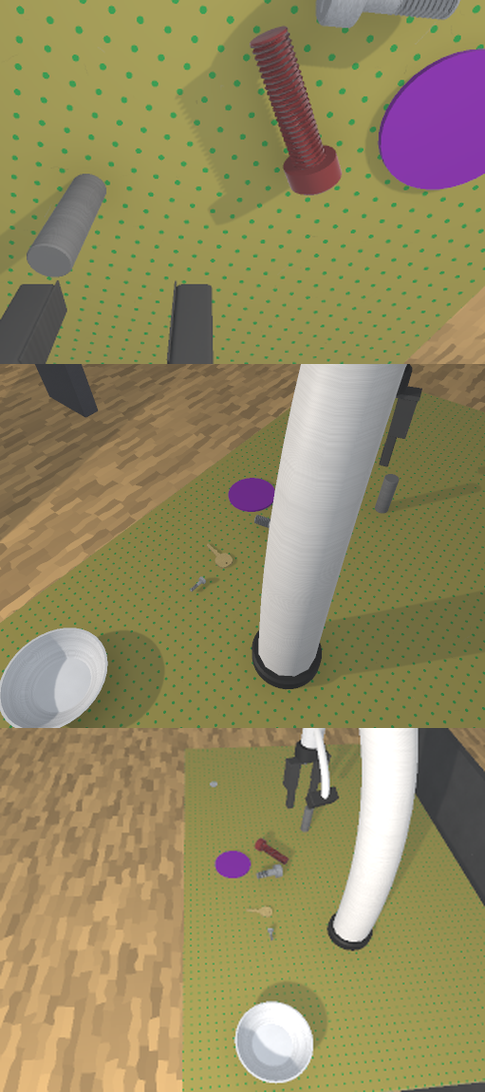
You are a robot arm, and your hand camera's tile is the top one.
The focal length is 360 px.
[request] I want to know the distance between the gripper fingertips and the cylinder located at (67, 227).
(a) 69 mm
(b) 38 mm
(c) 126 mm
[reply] (a) 69 mm
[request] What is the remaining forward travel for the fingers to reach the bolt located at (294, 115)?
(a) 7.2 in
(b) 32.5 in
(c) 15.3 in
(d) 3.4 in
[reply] (d) 3.4 in
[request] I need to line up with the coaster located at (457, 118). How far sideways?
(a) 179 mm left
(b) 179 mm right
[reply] (b) 179 mm right
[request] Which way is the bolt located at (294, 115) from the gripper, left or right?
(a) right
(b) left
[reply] (a) right
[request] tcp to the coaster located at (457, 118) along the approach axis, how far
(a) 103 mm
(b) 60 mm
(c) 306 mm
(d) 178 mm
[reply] (a) 103 mm
